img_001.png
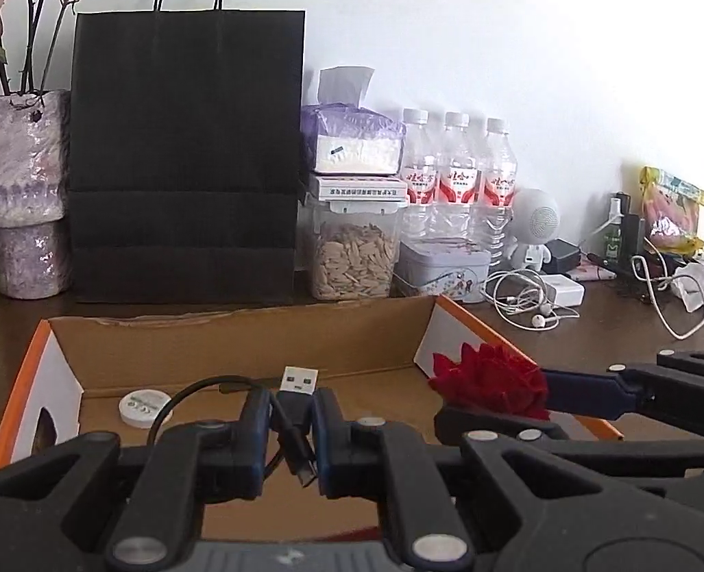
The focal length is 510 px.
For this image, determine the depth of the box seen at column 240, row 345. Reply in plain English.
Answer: Maybe 39.0 centimetres.
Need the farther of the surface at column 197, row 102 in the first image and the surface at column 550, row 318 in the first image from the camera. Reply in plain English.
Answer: Looks like the surface at column 550, row 318 in the first image.
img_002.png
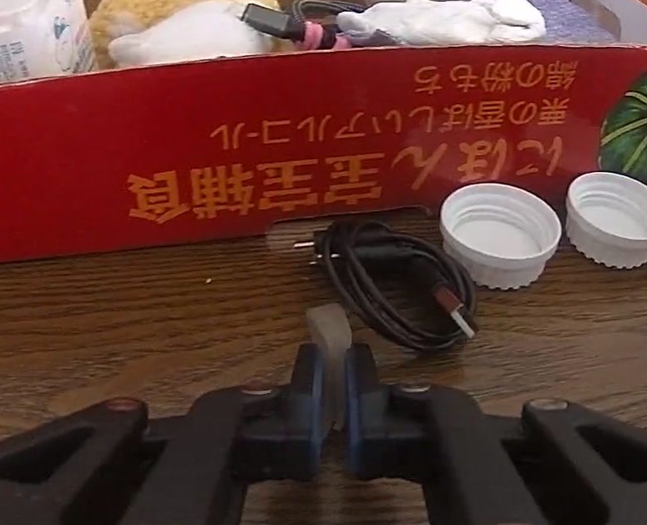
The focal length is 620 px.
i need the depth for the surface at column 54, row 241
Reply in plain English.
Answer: Approximately 20.3 centimetres.
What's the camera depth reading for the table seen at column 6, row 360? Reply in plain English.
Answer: Roughly 17.7 centimetres from the viewpoint.
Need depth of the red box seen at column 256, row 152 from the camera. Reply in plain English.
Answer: About 19.2 centimetres from the camera.
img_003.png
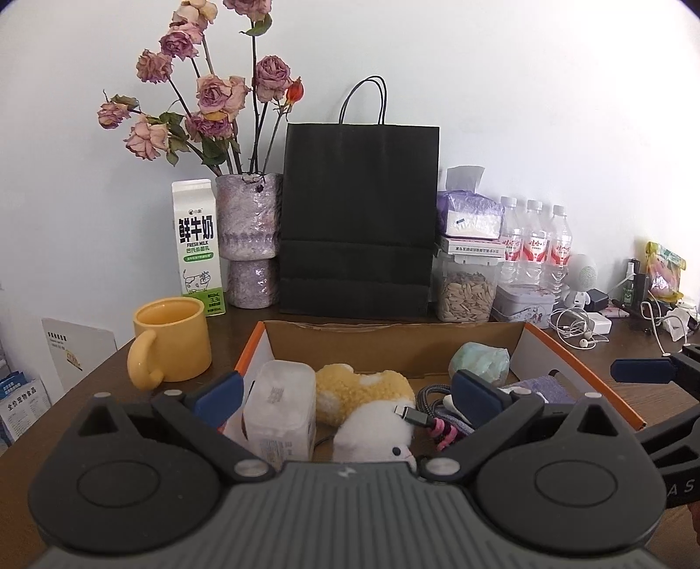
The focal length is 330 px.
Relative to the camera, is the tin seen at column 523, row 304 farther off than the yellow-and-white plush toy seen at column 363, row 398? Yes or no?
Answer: yes
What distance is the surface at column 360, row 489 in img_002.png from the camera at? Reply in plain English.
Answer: It's about 14.9 centimetres away.
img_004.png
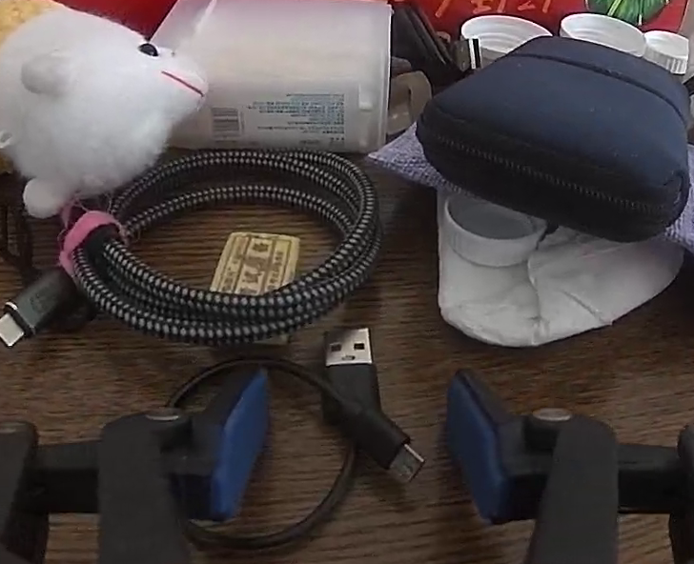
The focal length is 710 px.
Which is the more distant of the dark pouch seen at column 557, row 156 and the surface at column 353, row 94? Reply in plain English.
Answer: The farther one is the surface at column 353, row 94.
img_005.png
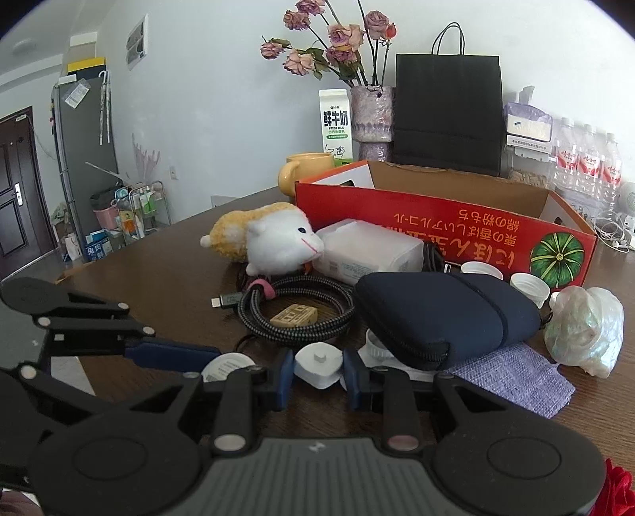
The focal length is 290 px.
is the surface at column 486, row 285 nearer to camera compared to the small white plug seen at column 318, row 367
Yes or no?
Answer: no
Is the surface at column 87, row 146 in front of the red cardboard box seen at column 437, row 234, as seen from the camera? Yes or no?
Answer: no
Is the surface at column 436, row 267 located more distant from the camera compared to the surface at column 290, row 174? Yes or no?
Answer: no
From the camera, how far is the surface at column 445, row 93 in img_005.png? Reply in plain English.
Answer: Estimated at 49.5 centimetres.
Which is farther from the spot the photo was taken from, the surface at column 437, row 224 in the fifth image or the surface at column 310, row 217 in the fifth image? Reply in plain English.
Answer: Farther: the surface at column 310, row 217 in the fifth image
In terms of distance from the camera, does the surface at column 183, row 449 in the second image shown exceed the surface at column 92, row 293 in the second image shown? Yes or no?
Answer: no
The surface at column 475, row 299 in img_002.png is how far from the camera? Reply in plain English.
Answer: 19.8 centimetres, roughly.
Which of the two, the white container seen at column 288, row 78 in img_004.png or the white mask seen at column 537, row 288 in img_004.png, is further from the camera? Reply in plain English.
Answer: It's the white container.
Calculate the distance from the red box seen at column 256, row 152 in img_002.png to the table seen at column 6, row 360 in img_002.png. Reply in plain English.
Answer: It's about 10.4 centimetres.
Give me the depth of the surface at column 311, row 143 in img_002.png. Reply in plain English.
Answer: Its depth is about 19.3 centimetres.
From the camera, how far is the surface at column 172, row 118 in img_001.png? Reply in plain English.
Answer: I'd estimate 49.1 centimetres.
